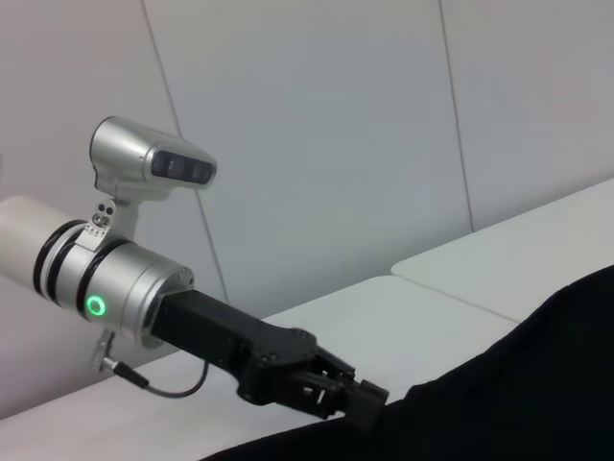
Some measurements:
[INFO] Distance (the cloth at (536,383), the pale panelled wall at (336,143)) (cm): 43.7
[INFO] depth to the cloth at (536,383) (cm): 46.1
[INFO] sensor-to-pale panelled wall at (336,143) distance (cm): 79.6
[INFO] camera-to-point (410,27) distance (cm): 79.3
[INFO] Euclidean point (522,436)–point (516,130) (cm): 59.3
